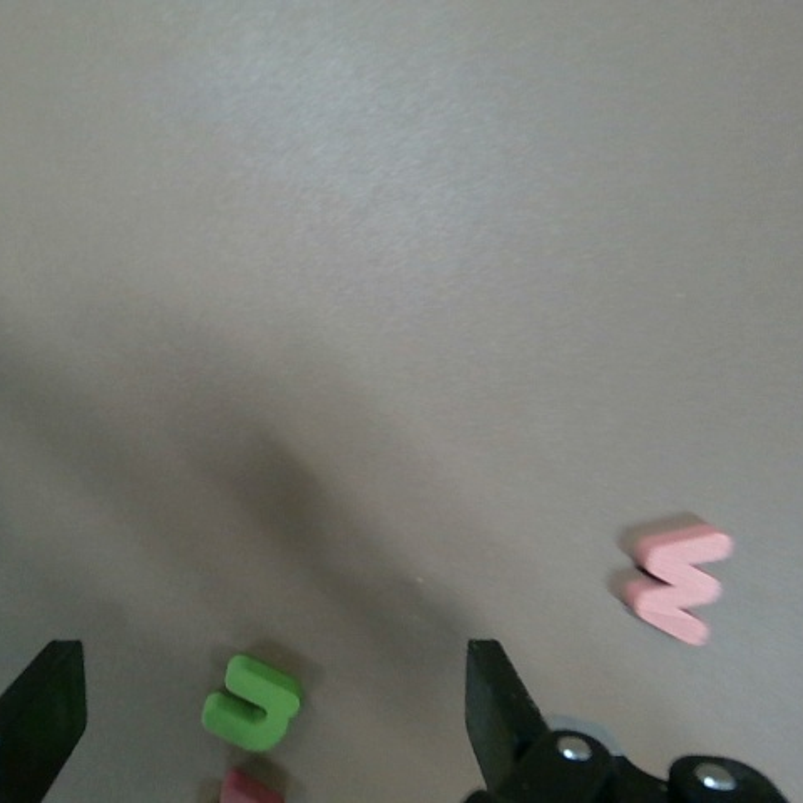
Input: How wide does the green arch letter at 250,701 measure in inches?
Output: 0.9 inches
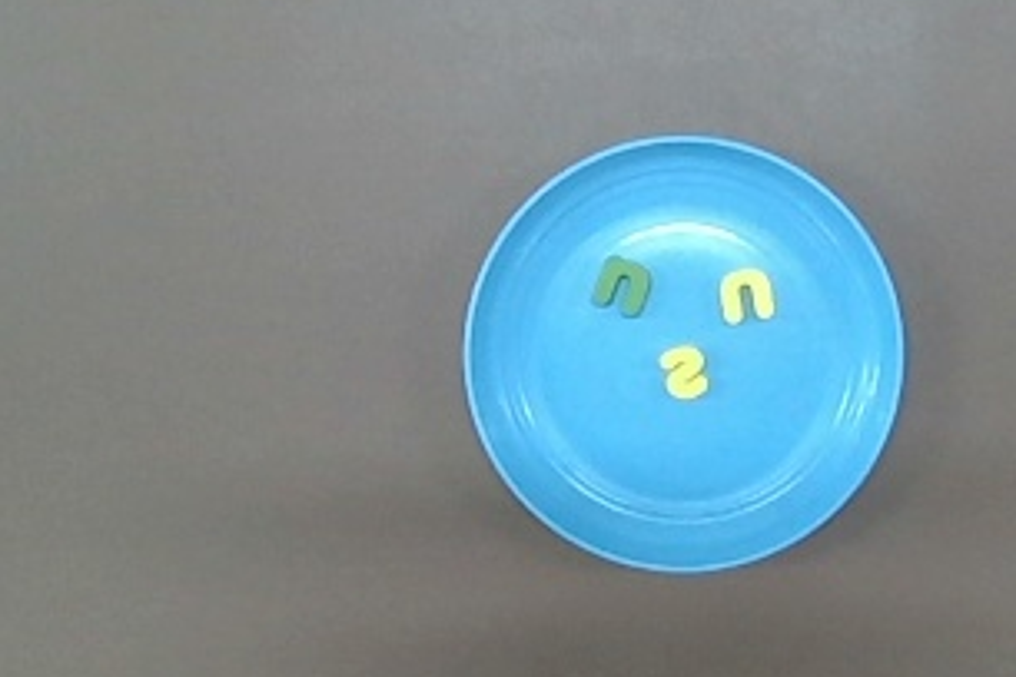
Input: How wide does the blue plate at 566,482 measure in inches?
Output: 7.8 inches
